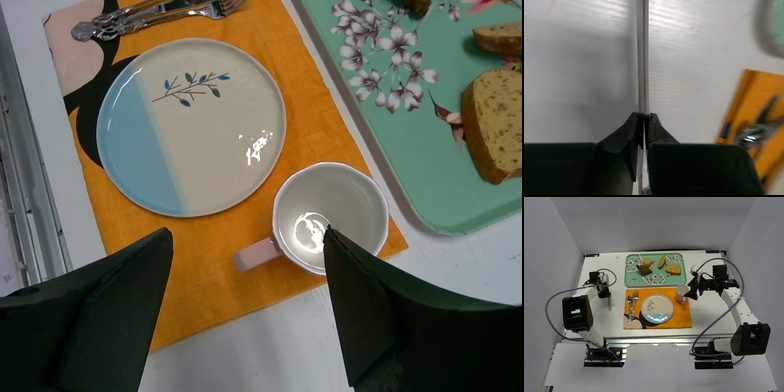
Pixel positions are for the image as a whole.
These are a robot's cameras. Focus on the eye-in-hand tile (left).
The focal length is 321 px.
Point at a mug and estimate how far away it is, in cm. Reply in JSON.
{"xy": [330, 216], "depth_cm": 29.7}
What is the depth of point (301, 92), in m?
0.360
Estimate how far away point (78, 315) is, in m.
0.071
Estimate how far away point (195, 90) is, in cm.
36.3
